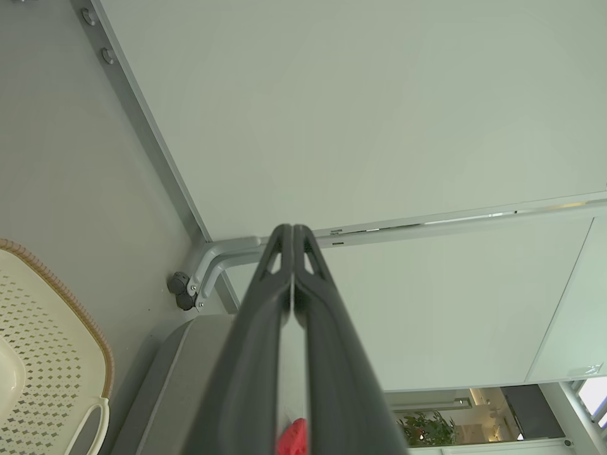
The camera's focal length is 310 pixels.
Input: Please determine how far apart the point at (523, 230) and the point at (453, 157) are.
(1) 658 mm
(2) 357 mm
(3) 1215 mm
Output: 2
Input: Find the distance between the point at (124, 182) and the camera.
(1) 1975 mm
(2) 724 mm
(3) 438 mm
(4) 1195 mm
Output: 2
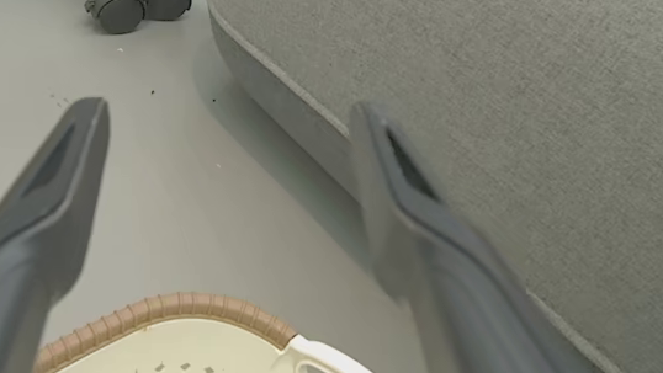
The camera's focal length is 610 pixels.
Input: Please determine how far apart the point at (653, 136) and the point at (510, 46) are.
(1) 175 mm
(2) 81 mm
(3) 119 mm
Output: 2
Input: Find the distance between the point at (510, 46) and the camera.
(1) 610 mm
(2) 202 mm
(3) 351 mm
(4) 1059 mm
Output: 3
